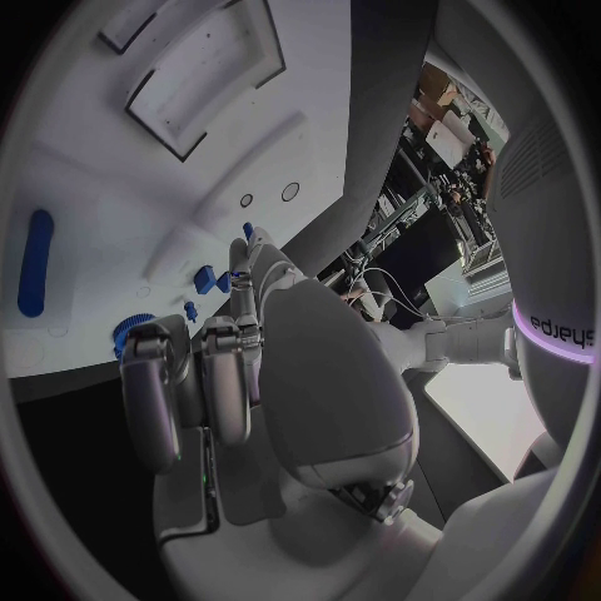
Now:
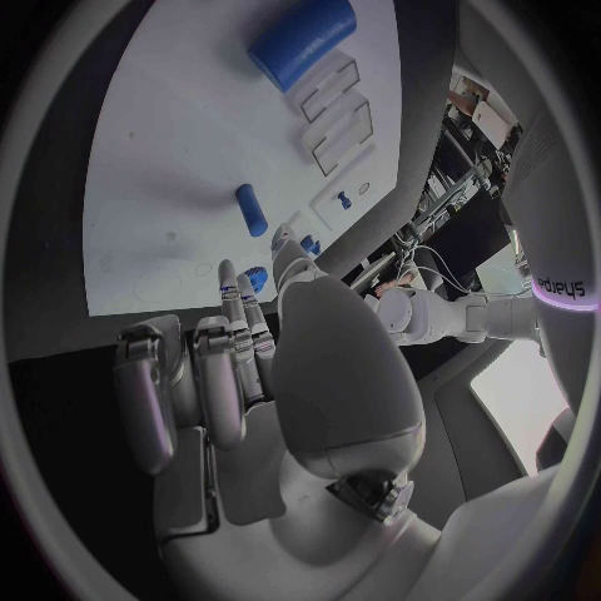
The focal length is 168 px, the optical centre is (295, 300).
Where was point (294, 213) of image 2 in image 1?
[170, 239]
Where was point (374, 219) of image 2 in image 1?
[316, 239]
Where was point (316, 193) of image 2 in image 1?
[201, 203]
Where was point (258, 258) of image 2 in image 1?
[138, 305]
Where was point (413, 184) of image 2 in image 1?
[365, 197]
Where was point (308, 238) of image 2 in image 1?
[207, 273]
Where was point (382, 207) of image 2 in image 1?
[325, 223]
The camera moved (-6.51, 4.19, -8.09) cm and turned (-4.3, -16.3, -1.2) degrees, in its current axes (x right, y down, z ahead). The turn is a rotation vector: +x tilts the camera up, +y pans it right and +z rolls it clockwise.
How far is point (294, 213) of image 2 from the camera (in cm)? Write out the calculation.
Match in image 1: (170, 239)
Lens distortion: too large to triangulate
Depth ~ 21.4 cm
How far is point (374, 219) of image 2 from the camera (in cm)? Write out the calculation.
Match in image 1: (316, 239)
Lens distortion: too large to triangulate
Depth ~ 39.6 cm
